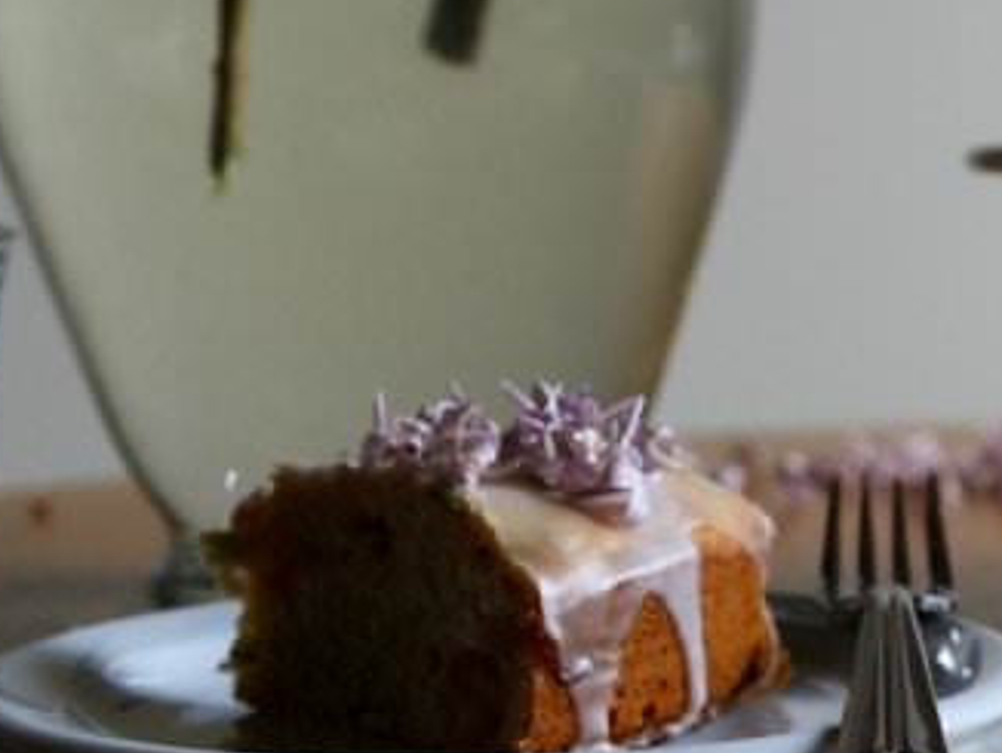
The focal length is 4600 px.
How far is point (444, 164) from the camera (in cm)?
112.1
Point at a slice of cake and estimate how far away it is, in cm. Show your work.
Location: (496, 582)
Edges: (232, 588), (760, 576)
Size in the image = sqrt((760 - 232)^2 + (588 - 576)^2) = 528 px
Actual size ≈ 10.1 cm
Distance = focal length * actual size / size in the image = 4600 * 10.1 / 528 = 88.0 cm
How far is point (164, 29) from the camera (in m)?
1.123
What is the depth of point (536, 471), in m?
0.880
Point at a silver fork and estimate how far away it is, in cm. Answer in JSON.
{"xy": [883, 662], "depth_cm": 82.0}
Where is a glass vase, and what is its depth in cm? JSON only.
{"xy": [348, 84], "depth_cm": 111.8}
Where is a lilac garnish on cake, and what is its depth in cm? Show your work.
Location: (533, 447)
Edges: (370, 431), (683, 462)
Size in the image = sqrt((683 - 370)^2 + (462 - 431)^2) = 315 px
Actual size ≈ 6.0 cm
Distance = focal length * actual size / size in the image = 4600 * 6.0 / 315 = 87.6 cm
